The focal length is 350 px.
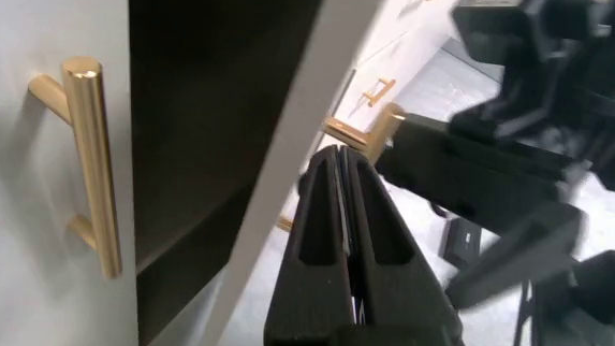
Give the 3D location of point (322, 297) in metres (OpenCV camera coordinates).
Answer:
(0.003, 0.025, 0.069)

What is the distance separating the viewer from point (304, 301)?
0.224ft

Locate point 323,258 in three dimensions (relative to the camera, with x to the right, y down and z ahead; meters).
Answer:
(0.004, 0.019, 0.078)

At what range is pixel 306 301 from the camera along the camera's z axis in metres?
0.068

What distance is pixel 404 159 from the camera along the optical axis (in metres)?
0.211

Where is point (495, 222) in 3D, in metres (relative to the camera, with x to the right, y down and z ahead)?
(0.096, 0.026, 0.176)

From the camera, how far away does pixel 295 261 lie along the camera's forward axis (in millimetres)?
77

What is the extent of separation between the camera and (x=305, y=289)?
71 mm

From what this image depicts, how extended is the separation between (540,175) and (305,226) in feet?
0.457

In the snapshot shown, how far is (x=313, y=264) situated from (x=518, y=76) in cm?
18.6

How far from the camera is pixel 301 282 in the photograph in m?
0.072

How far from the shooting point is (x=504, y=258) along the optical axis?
0.140 m

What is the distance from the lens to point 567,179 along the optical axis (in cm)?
16.2

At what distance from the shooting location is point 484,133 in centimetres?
17.9

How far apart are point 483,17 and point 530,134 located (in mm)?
71
